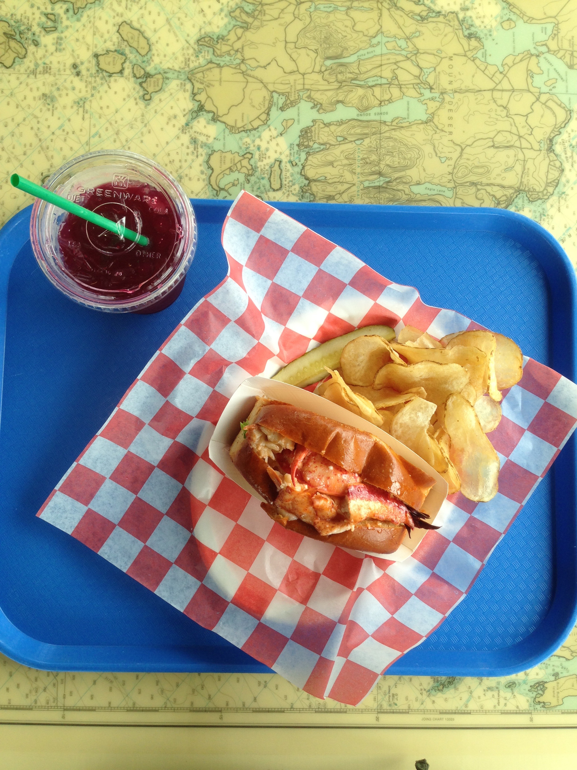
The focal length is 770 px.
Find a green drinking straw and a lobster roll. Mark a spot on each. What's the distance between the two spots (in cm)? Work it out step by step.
Green drinking straw: at (76, 209), depth ≈ 48.4 cm
Lobster roll: at (330, 479), depth ≈ 47.8 cm
Gap in the image plane ≈ 23.3 cm
Depth gap = 48.4 − 47.8 = 0.6 cm
Total distance = √(gap in the image plane² + depth gap²) = √(23.3² + 0.6²) = 23.3 cm
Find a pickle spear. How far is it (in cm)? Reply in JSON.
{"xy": [324, 358], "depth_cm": 55.7}
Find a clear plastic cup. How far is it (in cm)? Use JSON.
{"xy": [105, 252], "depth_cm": 51.3}
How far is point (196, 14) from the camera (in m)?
0.651
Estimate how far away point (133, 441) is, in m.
0.535
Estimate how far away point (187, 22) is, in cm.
65.0
